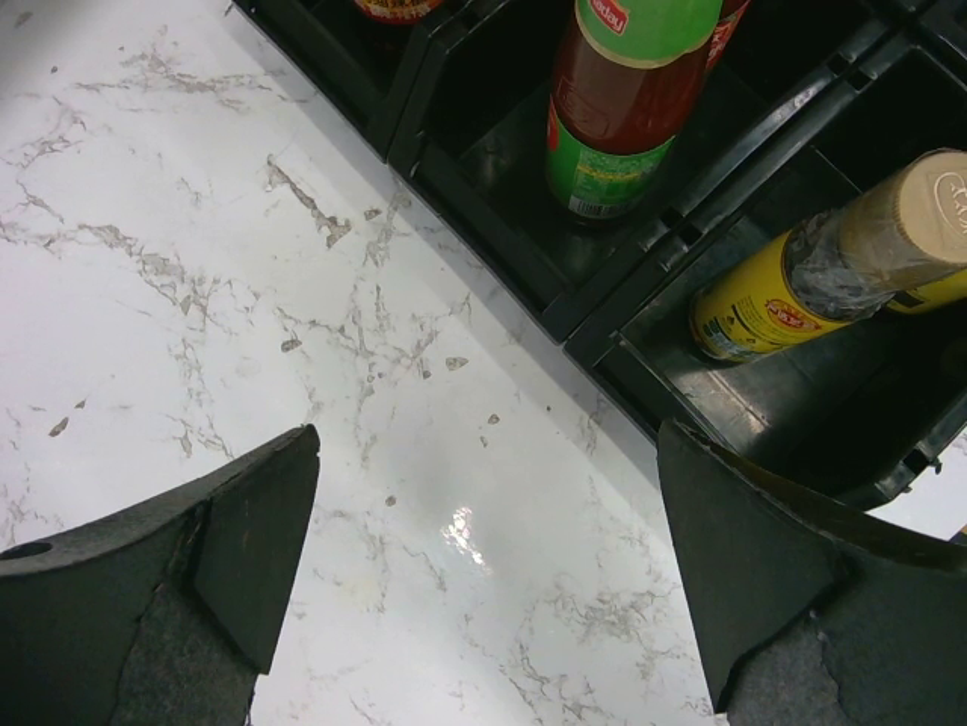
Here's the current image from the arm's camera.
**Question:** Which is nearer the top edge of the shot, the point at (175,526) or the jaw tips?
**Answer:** the jaw tips

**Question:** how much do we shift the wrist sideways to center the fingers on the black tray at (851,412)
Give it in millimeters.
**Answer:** right 165 mm

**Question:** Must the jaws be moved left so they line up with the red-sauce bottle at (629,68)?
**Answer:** no

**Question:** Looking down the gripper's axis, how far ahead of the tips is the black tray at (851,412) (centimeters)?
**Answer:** ~7.3 cm

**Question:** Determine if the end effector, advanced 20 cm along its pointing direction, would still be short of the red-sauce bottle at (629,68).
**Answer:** no

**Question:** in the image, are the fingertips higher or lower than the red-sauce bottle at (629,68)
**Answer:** lower

